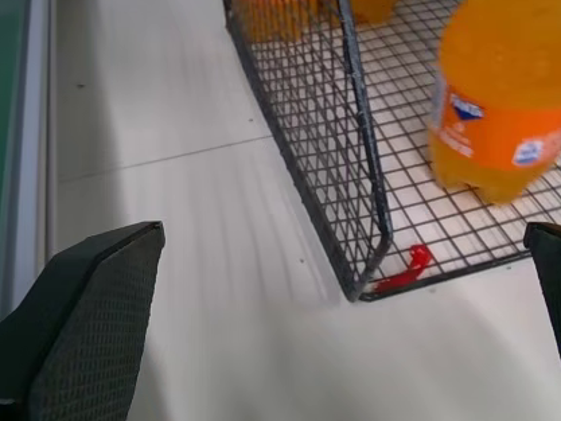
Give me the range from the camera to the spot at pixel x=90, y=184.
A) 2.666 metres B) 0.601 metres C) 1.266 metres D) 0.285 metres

D

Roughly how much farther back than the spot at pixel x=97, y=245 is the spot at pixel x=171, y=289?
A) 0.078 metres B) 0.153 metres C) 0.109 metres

B

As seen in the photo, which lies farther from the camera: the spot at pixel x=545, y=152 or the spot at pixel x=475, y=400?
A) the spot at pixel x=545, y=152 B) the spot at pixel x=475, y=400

A

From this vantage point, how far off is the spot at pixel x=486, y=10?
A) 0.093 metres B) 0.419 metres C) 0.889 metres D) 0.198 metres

D

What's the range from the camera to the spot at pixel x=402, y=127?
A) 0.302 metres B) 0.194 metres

A

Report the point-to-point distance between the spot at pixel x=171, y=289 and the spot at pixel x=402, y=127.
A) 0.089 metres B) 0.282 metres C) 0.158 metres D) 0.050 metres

C

